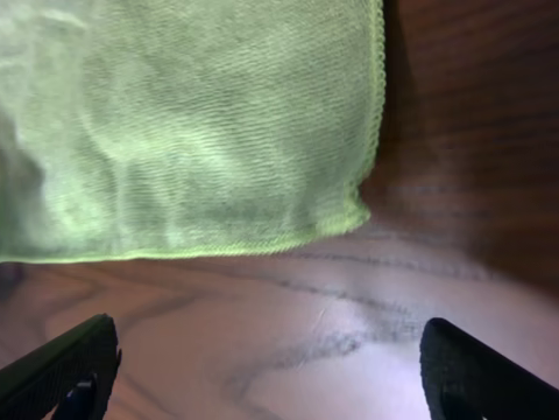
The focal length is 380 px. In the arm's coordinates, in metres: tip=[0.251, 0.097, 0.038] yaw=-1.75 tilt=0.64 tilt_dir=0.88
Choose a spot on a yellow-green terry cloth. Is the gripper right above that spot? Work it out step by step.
Yellow-green terry cloth: at (184, 111)
Spot straight below the gripper: (344, 287)
Gap right in the picture ~ -0.073 m
Gap up in the picture ~ 0.067 m
Picture right, in the arm's axes = (cos(yaw), sin(yaw)) = (cos(-1.75), sin(-1.75)) = (-0.178, -0.984)
Picture up, in the arm's axes = (-sin(yaw), cos(yaw)) = (0.984, -0.178)
Move = gap right * picture right + gap up * picture up = -0.073 * (-0.178, -0.984) + 0.067 * (0.984, -0.178) = (0.079, 0.060) m
Target = tip + move = (0.251, 0.097) + (0.079, 0.060) = (0.330, 0.157) m
Distance to move = sqrt(0.079**2 + 0.060**2) = 0.099 m
Lined up (within 0.02 m)? 0.099 >= 0.02, so no
